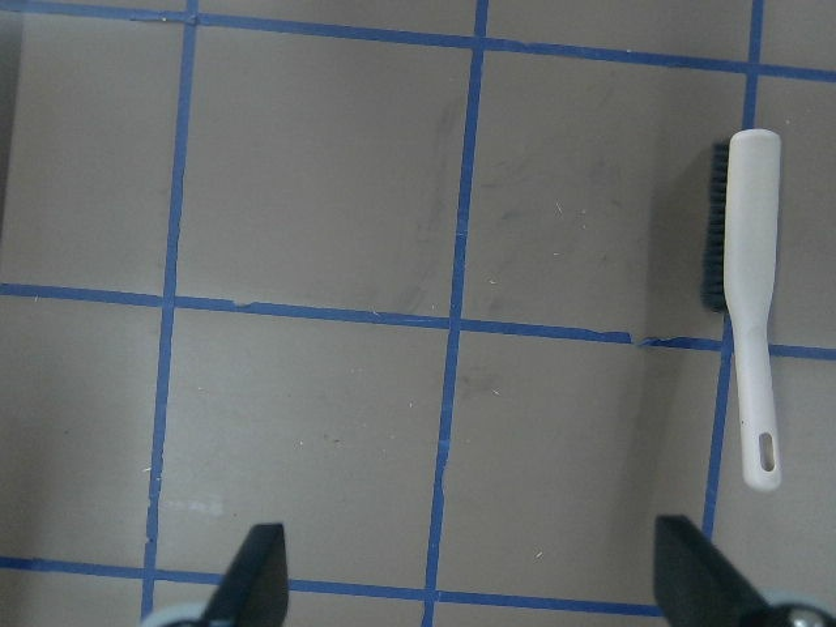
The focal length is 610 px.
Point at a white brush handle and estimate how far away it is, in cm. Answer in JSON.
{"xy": [755, 149], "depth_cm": 46.3}
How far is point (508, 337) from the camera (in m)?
0.520
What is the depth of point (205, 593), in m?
0.526
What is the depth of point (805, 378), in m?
0.525
